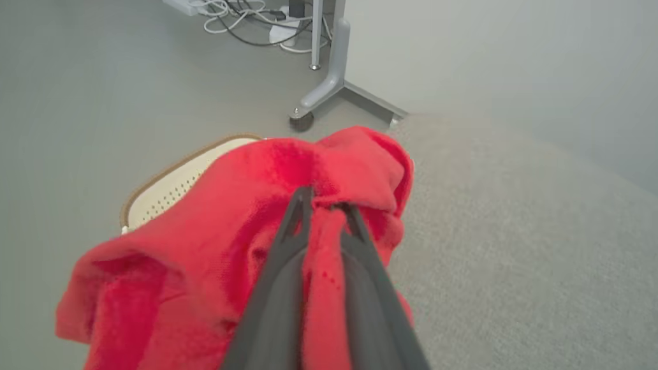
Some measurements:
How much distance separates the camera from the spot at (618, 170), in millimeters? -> 574 mm
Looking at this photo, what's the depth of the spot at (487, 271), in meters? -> 0.264 m
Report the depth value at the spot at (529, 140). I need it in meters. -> 0.381 m
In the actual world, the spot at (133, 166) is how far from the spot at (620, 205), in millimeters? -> 926 mm
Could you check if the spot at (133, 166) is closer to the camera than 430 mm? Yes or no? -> No
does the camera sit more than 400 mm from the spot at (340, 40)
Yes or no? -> Yes
